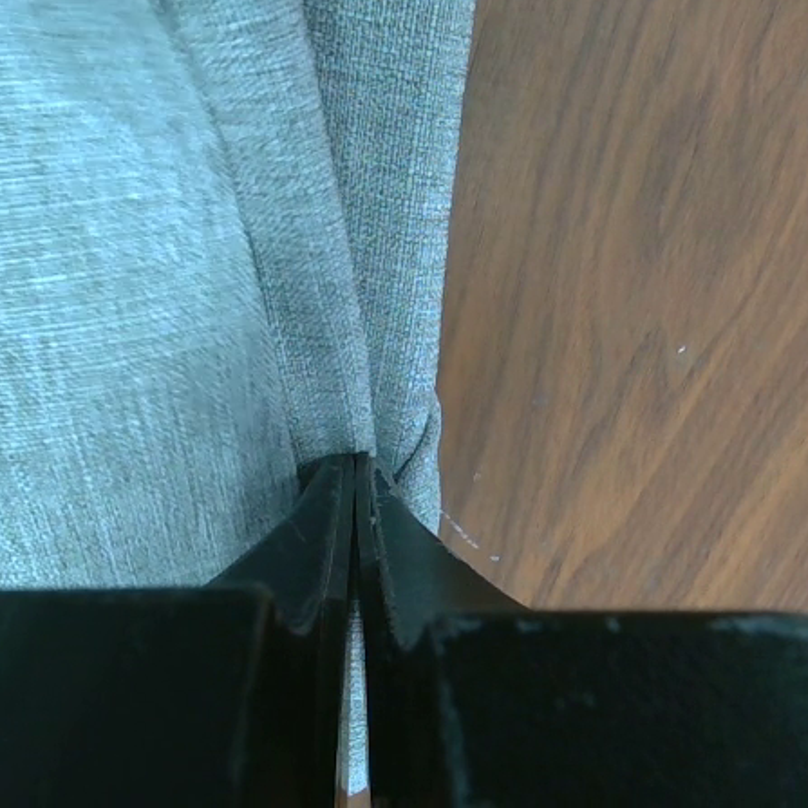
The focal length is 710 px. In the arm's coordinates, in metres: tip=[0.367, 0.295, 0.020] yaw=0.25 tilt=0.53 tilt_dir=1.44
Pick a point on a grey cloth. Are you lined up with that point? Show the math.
Grey cloth: pixel (156, 165)
Where the gripper would land: (346, 452)
Error right in the image ≈ -0.034 m
Error up in the image ≈ 0.063 m
Image right, in the arm's axes = (cos(yaw), sin(yaw)) = (cos(0.25), sin(0.25)) = (0.969, 0.247)
Image up, in the arm's axes = (-sin(yaw), cos(yaw)) = (-0.247, 0.969)
Move = error right × image right + error up × image up = -0.034 × (0.969, 0.247) + 0.063 × (-0.247, 0.969) = (-0.049, 0.053) m
Target = tip + move = (0.367, 0.295) + (-0.049, 0.053) = (0.318, 0.348) m
Length of the move = √((-0.049)² + 0.053²) = 0.072 m
Lined up (within 0.02 m)? 0.072 ≥ 0.02, so no
